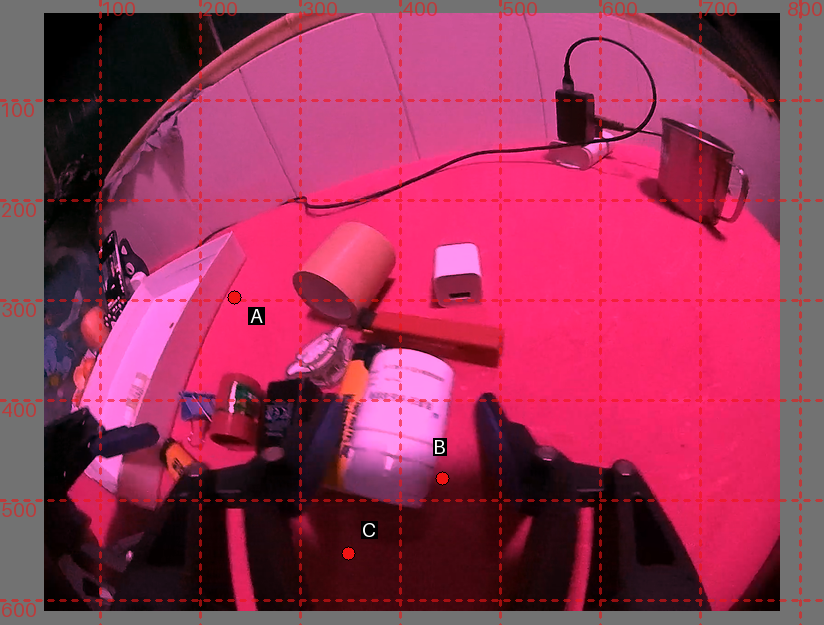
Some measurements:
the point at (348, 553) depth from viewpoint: 9cm.
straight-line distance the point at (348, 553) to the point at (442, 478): 6cm.
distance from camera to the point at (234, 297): 25cm.
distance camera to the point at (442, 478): 11cm.
